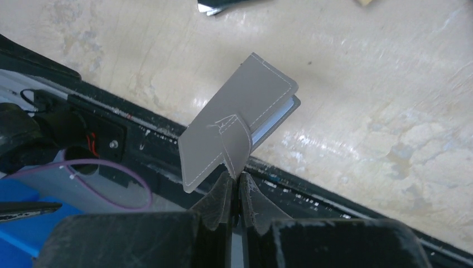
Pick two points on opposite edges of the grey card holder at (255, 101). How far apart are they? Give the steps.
Physical size ≈ 10.2 cm
Opposite edges: (183, 185), (280, 72)
Apparent size = sqrt((280 - 183)^2 + (185 - 72)^2) = 149 px
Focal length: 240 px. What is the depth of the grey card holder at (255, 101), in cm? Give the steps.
Depth = focal length * physical size / apparent size = 240 * 10.2 / 149 = 16.4 cm
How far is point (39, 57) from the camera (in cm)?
15.9
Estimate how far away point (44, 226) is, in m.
0.448
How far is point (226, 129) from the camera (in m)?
0.165
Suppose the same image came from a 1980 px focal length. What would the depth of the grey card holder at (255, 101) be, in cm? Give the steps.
Depth = focal length * physical size / apparent size = 1980 * 10.2 / 149 = 135.5 cm
